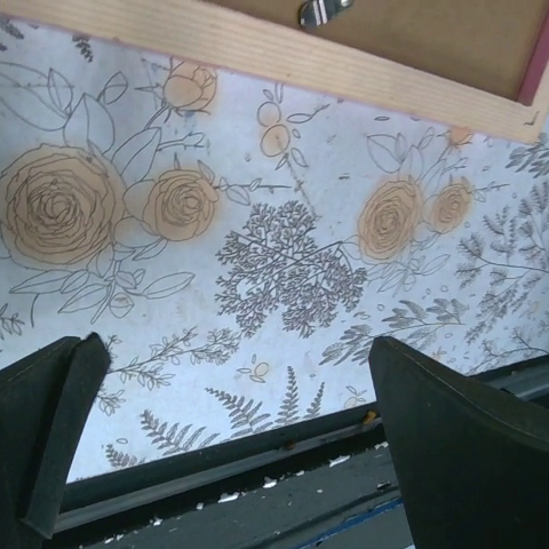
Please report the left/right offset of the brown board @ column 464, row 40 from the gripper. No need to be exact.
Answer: right by 4 inches
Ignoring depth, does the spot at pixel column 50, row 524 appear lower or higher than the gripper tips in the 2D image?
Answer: lower
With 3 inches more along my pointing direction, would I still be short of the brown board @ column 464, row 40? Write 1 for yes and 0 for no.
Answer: 1
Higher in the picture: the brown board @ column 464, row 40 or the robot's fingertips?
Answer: the brown board @ column 464, row 40
